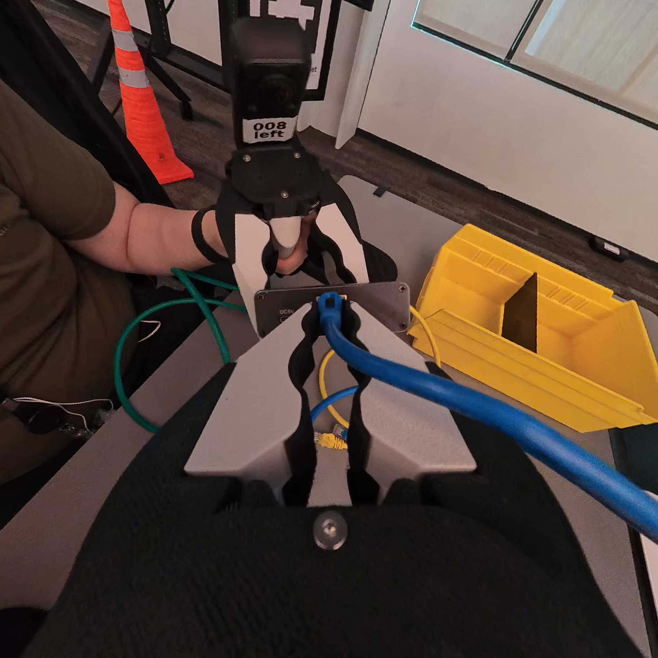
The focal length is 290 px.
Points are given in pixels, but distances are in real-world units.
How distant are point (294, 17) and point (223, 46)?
37.8cm

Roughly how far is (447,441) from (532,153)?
2.96m

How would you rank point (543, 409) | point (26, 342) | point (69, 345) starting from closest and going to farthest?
1. point (26, 342)
2. point (69, 345)
3. point (543, 409)

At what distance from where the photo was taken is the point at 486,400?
0.06 m

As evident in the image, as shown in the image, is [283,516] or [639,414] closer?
[283,516]

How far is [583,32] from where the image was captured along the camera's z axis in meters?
1.75

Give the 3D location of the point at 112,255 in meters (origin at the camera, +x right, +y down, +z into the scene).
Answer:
(-0.282, -0.096, 0.384)

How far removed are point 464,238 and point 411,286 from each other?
0.372ft

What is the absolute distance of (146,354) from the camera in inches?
18.19

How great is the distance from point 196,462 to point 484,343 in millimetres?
356

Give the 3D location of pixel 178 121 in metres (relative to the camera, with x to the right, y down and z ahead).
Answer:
(-1.033, -1.439, 2.022)

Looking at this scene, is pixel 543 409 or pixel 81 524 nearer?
pixel 81 524

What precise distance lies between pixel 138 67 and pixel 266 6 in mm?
1140

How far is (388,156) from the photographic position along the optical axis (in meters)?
2.50

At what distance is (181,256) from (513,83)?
8.899 ft

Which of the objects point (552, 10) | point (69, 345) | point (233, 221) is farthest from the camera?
point (552, 10)

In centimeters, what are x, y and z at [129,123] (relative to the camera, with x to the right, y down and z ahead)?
(-96.6, -100.0, 142.6)

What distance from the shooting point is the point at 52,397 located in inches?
13.04

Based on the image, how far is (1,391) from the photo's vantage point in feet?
0.96

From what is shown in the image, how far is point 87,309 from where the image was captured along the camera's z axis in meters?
0.37

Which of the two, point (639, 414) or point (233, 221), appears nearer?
point (233, 221)

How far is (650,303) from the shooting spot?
2.06 meters

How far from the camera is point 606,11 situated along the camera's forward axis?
1672mm
